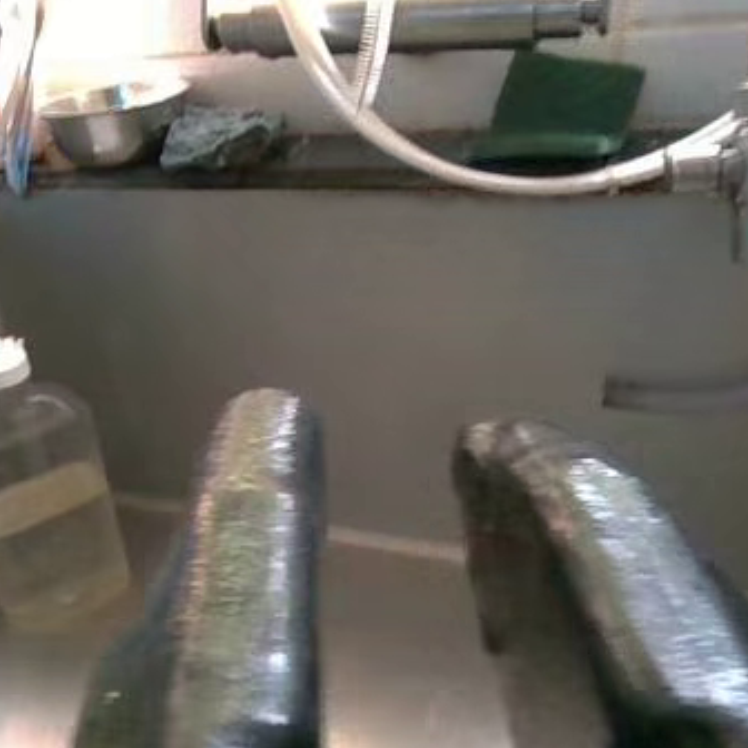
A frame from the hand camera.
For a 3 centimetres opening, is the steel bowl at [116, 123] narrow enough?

nope

